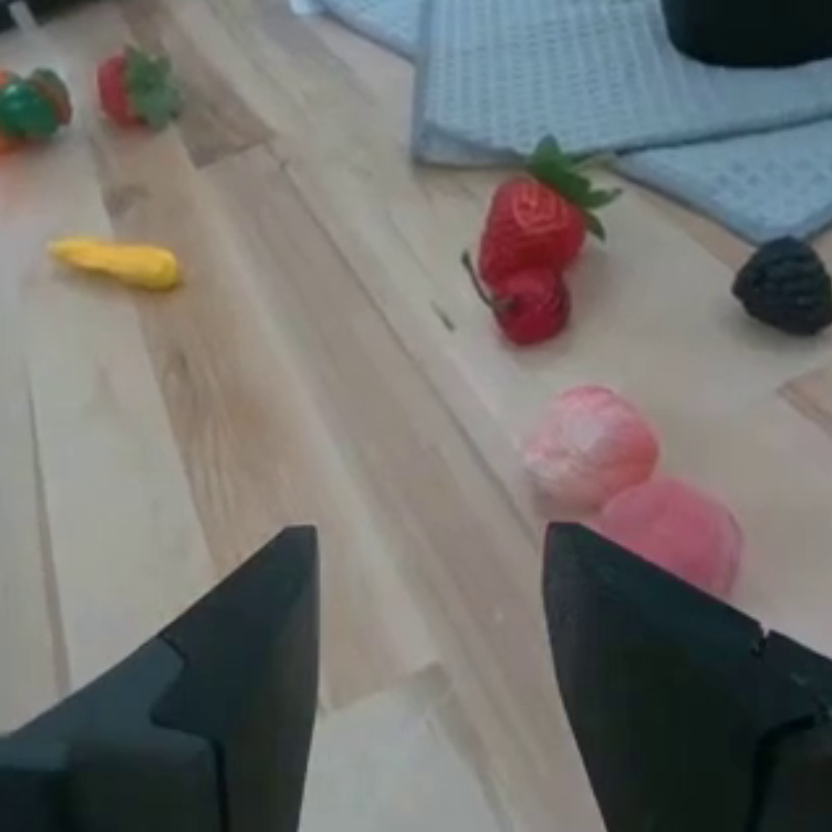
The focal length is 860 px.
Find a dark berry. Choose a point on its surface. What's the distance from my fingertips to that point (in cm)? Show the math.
Where the fingertips would meet: at (434, 553), depth: about 10.9 cm
Dark berry: at (783, 284), depth: about 22.7 cm
Ahead = object depth - fingertip depth = 22.7 - 10.9 = 11.8 cm
Right of the fingertips: about 10.5 cm
Down from the fingertips: about -5.2 cm
Straight-line distance = sqrt(ahead^2 + right^2 + down^2) = sqrt(11.8^2 + 10.5^2 + (-5.2)^2) = 16.6 cm
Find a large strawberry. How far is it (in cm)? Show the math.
Pixel: (539, 224)
Edge pixels: (487, 282), (583, 175)
Size in the image = sqrt((583 - 487)^2 + (282 - 175)^2) = 144 px
Real size: about 4.5 cm
Distance from the camera = focal length * real size / size in the image = 860 * 4.5 / 144 = 26.9 cm
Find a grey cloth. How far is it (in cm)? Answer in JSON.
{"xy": [515, 9], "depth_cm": 39.8}
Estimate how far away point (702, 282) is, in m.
0.258
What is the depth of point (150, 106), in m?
0.411
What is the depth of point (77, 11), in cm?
56.3
